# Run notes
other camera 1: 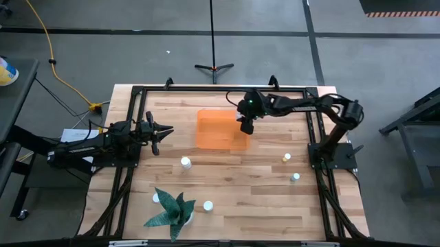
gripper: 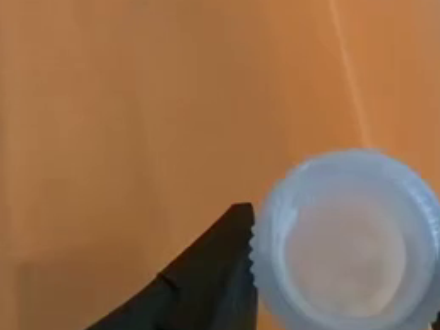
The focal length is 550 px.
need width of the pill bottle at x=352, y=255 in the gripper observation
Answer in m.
0.031 m
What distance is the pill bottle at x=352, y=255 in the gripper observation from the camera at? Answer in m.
0.086 m
